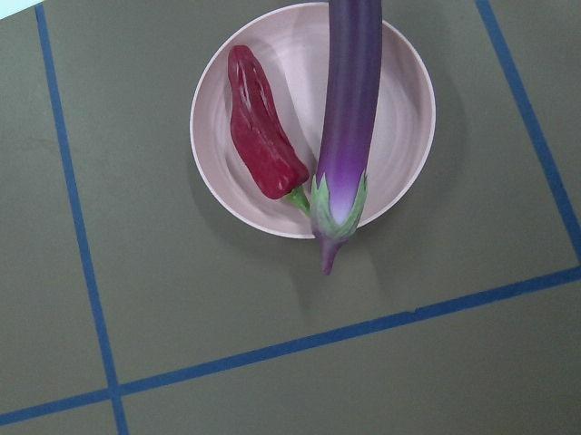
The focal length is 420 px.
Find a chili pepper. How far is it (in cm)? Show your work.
Location: (263, 145)
Edge pixels: (234, 144), (280, 124)
Size in the image = √((280 − 234)² + (144 − 124)²) = 50 px
Physical size ≈ 4.2 cm
Depth = focal length × physical size ÷ size in the image = 420 × 4.2 ÷ 50 = 35.3 cm
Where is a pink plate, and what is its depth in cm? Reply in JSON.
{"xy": [287, 38], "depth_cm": 37.0}
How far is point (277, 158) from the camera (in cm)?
32.6
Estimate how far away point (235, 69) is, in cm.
34.8
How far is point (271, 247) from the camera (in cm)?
36.3
